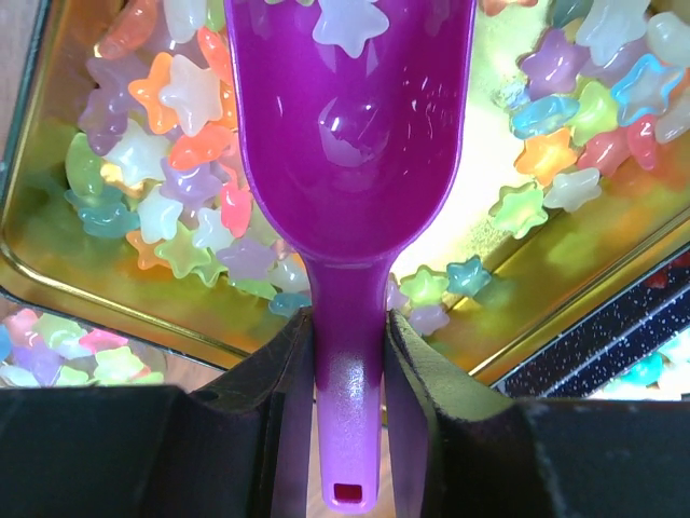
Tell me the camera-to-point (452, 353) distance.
20.2 cm

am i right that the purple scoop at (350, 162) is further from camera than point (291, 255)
no

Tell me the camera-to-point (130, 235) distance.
15.9 cm

